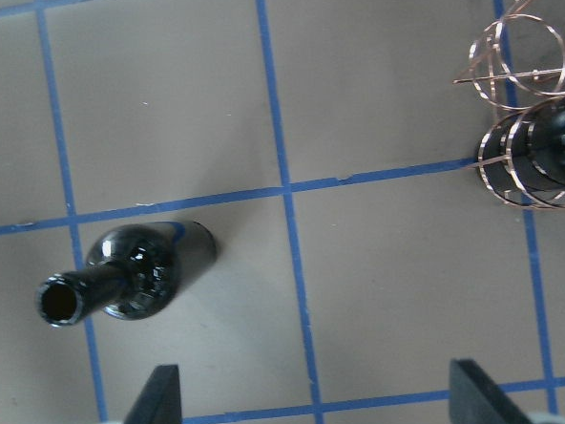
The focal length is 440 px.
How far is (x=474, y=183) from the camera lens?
0.462 m

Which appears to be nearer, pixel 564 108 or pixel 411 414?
pixel 564 108

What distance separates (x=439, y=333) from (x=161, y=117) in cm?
38.0

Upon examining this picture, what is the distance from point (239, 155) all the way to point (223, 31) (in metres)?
0.133

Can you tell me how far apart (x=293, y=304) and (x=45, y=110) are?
350 millimetres

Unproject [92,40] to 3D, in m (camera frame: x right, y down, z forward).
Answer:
(-0.210, -0.189, 0.483)

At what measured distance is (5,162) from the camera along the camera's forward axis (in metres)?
0.497

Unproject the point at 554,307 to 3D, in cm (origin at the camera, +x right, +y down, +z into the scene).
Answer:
(28.6, 10.0, 46.3)

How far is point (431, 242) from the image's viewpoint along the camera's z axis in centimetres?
46.9

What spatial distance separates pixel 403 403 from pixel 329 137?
29.7 cm

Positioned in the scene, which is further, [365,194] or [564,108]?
[365,194]

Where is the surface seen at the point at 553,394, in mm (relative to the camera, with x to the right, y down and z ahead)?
(287, 194, 467)

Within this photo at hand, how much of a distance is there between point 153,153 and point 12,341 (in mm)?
272

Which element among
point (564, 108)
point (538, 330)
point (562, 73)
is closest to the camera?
point (564, 108)

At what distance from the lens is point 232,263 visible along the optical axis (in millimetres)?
484

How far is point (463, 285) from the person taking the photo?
18.44 inches

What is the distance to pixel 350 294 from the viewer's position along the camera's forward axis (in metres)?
0.477

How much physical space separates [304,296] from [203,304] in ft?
0.368

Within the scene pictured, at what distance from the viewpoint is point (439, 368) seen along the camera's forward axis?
0.475 meters

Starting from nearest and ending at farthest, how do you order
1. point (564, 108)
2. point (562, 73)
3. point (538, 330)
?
point (564, 108) → point (562, 73) → point (538, 330)

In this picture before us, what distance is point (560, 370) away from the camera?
0.465 m

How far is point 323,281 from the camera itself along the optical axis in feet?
1.570
